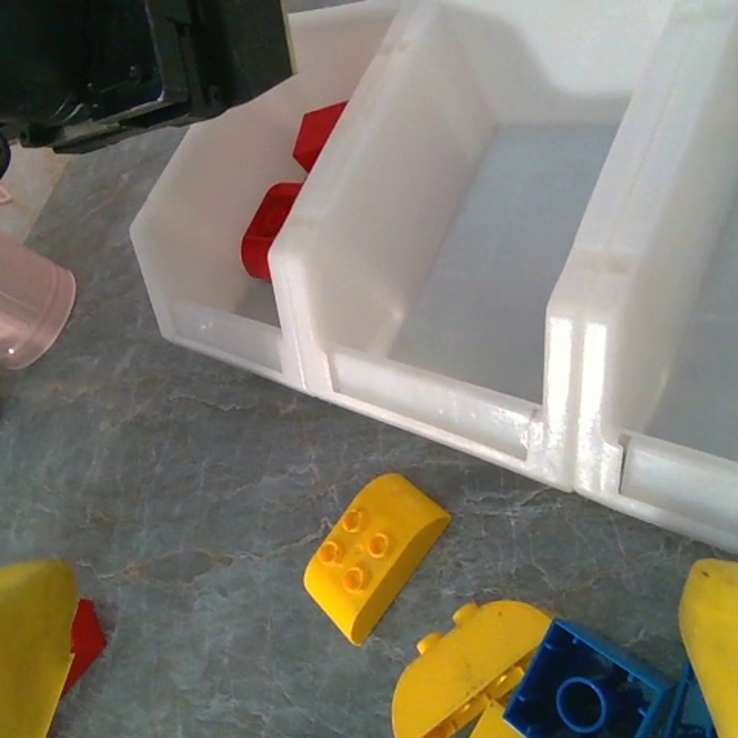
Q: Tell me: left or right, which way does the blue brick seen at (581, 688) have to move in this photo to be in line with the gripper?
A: left
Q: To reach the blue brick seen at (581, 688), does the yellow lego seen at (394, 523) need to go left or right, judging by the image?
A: right
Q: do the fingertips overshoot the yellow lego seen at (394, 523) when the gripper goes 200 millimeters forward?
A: yep
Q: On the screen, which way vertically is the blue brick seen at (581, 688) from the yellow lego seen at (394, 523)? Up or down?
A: down
